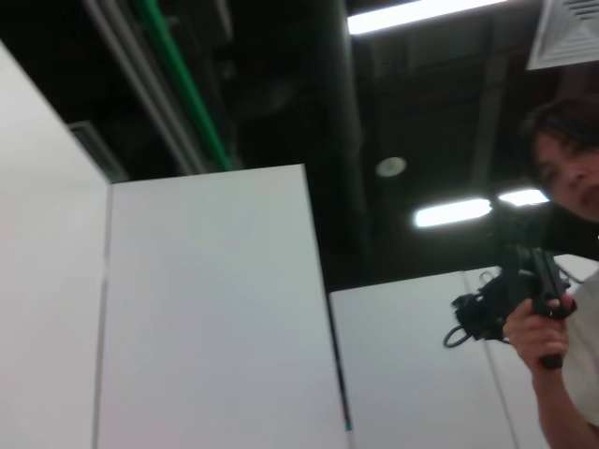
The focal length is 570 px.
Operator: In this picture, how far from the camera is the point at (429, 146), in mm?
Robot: The point at (429, 146) sits about 3670 mm away.
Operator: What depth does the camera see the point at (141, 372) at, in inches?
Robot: The depth is 36.4 in.
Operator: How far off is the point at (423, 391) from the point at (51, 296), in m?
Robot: I get 0.933 m.
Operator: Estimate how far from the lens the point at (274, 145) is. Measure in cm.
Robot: Depth: 331.1 cm.
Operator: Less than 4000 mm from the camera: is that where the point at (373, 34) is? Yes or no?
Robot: Yes.
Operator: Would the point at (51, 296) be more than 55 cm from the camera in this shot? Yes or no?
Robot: Yes.
